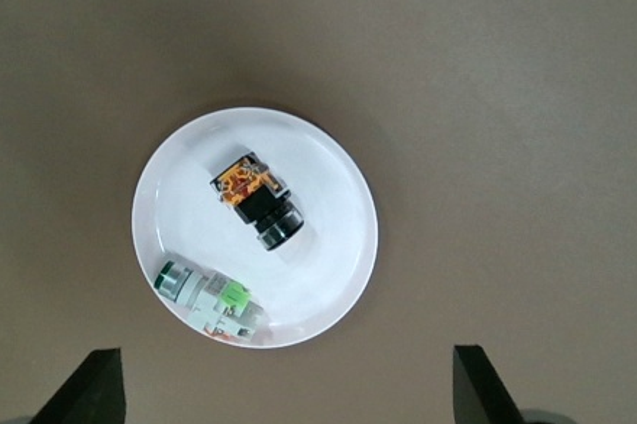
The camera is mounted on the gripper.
How far is it from the fingertips to the orange switch at pixel column 254, row 198? Reply in plain English.
=> The orange switch at pixel column 254, row 198 sits 23 cm from the gripper's fingertips.
Tell me whether the small white plate at pixel column 327, row 193 is left or right of the end effector. Reply in plain English.
=> With the gripper as reference, the small white plate at pixel column 327, row 193 sits to the right.
Estimate depth: the small white plate at pixel column 327, row 193. Reply in plain English.
=> The estimated depth of the small white plate at pixel column 327, row 193 from the camera is 41 cm.
